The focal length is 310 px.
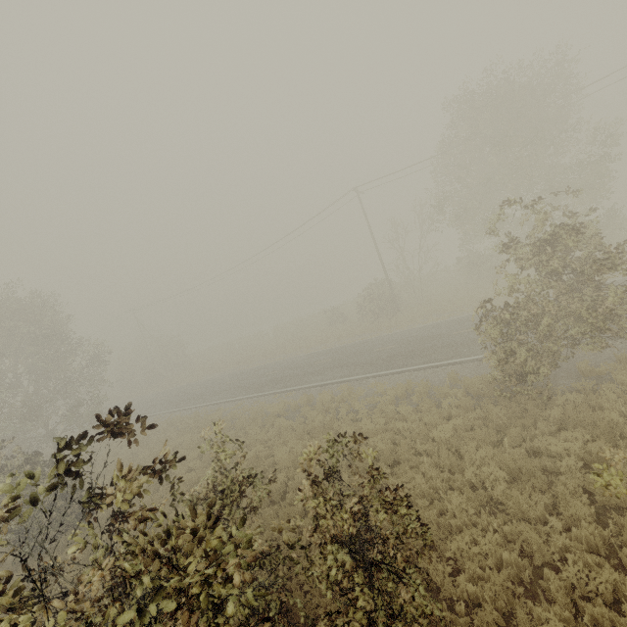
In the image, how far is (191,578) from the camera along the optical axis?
2389 millimetres

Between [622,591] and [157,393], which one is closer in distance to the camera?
[622,591]

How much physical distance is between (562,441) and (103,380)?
30.4 meters

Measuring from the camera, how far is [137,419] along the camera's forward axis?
11.9ft

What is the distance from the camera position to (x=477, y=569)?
19.2 feet

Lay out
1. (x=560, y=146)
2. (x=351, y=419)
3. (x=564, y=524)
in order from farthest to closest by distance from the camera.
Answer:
(x=560, y=146) → (x=351, y=419) → (x=564, y=524)

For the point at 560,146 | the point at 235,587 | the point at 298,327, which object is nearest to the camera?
the point at 235,587

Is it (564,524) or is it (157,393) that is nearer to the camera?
(564,524)

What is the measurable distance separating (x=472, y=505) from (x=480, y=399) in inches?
192

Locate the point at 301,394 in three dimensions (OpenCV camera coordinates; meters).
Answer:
(-0.74, 4.91, 19.06)

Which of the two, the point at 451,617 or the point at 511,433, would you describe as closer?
the point at 451,617

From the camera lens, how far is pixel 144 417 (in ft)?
12.0

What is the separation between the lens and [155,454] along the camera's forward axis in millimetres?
17781

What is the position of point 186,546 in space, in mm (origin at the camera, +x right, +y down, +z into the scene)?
(-1068, 1958, 2639)

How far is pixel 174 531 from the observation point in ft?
9.37

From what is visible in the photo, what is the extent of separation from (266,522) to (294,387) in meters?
11.1

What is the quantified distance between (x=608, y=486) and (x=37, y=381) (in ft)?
104

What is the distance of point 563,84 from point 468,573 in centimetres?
2939

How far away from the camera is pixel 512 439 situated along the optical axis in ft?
28.6

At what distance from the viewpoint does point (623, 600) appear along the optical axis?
4723mm

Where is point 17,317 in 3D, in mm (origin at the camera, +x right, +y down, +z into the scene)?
(-21757, 324, 23016)
